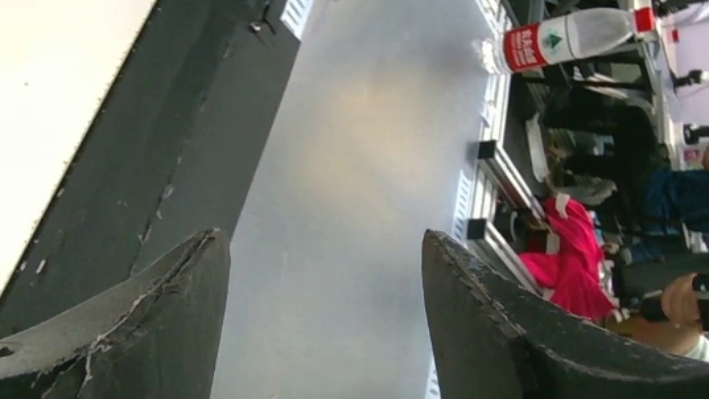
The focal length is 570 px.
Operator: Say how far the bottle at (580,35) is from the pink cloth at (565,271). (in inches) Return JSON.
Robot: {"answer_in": 15.1}
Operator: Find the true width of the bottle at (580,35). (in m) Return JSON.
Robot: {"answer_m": 0.065}
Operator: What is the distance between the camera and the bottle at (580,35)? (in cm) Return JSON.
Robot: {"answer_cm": 79.6}
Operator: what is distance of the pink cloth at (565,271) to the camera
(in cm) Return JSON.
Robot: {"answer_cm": 93.9}
